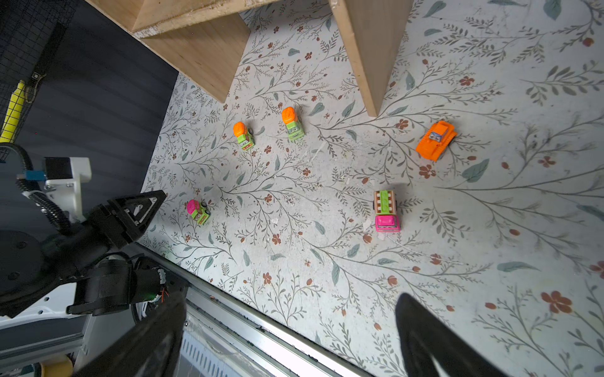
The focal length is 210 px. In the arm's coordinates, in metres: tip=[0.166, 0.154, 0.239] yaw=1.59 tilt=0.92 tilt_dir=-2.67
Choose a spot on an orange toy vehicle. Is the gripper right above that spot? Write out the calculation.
Orange toy vehicle: pixel (433, 144)
Where the gripper would land: (375, 274)
Gap right in the image ≈ 0.092 m
Gap up in the image ≈ 0.145 m
Image right, in the arm's axes = (cos(yaw), sin(yaw)) = (cos(1.59), sin(1.59)) = (-0.019, 1.000)
Image up, in the arm's axes = (-sin(yaw), cos(yaw)) = (-1.000, -0.019)
Move = gap right × image right + gap up × image up = 0.092 × (-0.019, 1.000) + 0.145 × (-1.000, -0.019) = (-0.147, 0.089) m
Target = tip + move = (0.166, 0.154) + (-0.147, 0.089) = (0.019, 0.243) m
Length of the move = √((-0.147)² + 0.089²) = 0.172 m
Lined up (within 0.02 m)? 0.172 ≥ 0.02, so no
